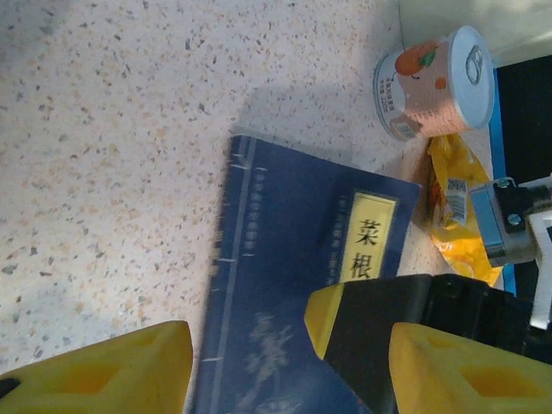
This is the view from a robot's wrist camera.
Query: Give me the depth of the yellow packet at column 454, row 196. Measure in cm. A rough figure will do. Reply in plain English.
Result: That's 29 centimetres.
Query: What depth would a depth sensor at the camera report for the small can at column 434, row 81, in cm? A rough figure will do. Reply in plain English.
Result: Around 26 centimetres.
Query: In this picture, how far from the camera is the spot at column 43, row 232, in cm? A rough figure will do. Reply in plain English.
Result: Roughly 15 centimetres from the viewpoint.
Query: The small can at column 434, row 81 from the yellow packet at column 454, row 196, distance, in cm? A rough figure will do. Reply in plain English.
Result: I'd say 9 centimetres.
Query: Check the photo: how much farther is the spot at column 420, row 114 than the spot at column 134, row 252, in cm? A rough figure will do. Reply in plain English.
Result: 10 centimetres.
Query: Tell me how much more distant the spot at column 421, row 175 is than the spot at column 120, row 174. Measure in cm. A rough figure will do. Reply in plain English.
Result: Roughly 17 centimetres farther from the camera.
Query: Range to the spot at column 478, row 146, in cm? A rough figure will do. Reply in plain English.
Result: The depth is 42 centimetres.
